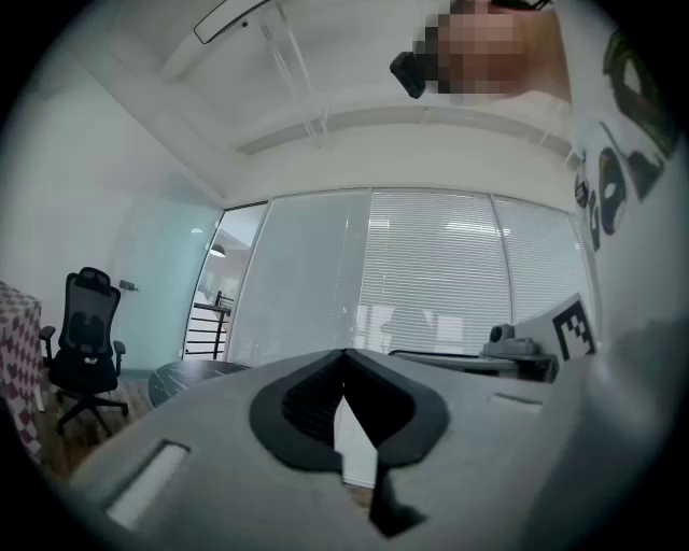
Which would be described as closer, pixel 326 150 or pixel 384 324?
pixel 384 324

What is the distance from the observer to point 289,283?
130.0 cm

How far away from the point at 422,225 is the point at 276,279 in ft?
4.185

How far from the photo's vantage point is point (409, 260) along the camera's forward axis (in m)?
1.109

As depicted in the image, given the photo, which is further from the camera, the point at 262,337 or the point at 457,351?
the point at 262,337

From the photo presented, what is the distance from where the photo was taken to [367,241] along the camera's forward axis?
4.062 feet

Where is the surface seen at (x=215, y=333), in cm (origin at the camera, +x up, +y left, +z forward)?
(-102.3, 212.0, 220.3)

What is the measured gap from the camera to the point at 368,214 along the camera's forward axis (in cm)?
131.2

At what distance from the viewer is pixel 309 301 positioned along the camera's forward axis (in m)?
1.208

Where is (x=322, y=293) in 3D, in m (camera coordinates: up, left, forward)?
(-0.162, 0.160, 1.205)

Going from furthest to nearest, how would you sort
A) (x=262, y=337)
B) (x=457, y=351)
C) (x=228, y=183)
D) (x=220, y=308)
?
1. (x=220, y=308)
2. (x=228, y=183)
3. (x=262, y=337)
4. (x=457, y=351)

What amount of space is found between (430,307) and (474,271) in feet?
1.371

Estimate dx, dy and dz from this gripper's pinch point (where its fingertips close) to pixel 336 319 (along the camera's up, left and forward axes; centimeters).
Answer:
(-28.2, 6.0, 101.1)

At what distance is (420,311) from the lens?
0.991 meters

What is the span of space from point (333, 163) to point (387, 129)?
2.780 feet

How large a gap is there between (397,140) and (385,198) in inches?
34.66

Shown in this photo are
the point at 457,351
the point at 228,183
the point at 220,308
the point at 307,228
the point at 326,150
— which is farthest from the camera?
the point at 220,308

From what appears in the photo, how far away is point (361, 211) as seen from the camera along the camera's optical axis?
1.341 metres

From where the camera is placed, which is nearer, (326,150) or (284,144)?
(326,150)

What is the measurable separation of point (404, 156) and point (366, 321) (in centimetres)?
158.9

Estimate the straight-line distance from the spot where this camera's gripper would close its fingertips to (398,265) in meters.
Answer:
1.085

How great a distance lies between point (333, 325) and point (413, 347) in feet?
1.831

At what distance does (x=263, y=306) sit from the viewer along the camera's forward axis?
1294 mm

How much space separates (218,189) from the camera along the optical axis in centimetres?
184.3

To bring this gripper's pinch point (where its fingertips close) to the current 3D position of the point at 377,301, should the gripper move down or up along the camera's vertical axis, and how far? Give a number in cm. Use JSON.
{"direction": "down", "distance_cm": 15.2}

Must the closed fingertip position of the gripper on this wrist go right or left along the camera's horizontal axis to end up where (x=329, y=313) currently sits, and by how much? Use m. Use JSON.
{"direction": "left", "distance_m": 0.107}

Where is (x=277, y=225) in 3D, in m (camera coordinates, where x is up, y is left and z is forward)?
(0.464, 0.667, 1.537)
